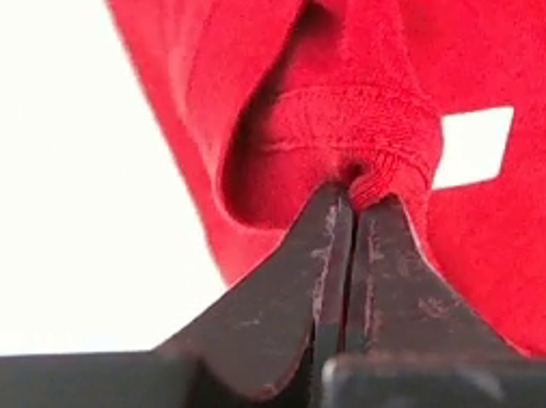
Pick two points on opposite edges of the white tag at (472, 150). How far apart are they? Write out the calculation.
Actual size ≈ 2.2 cm
Endpoints: (467, 185), (479, 110)
Apparent size = √((479 − 467)² + (185 − 110)²) = 76 px
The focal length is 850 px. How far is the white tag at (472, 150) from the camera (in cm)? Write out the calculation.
Distance = focal length × actual size / apparent size = 850 × 2.2 / 76 = 24.6 cm
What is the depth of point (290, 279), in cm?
9.7
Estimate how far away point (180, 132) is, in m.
0.218
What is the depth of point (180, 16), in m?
0.194
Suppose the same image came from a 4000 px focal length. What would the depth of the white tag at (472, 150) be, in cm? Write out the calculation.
Distance = focal length × actual size / apparent size = 4000 × 2.2 / 76 = 115.8 cm
